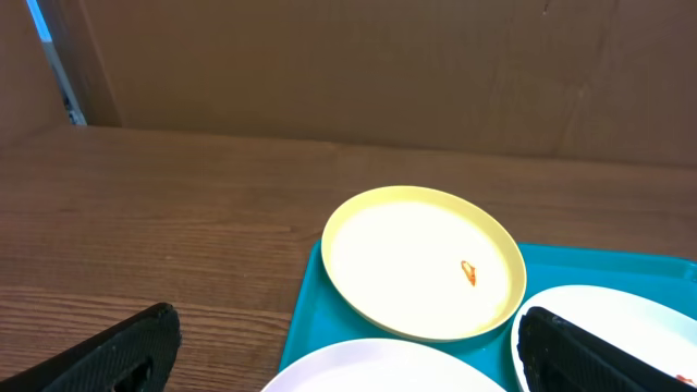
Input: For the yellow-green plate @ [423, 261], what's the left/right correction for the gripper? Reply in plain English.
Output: The lateral shift required before the jaws line up with the yellow-green plate @ [423, 261] is 71 mm right.
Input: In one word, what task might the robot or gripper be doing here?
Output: Clearing
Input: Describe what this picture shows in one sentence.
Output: Two dark gripper fingers reach in from the bottom of the view toward a yellow-rimmed plate and two white plates, with a teal tray beneath, on a brown wood-grain table in front of a brown panel.
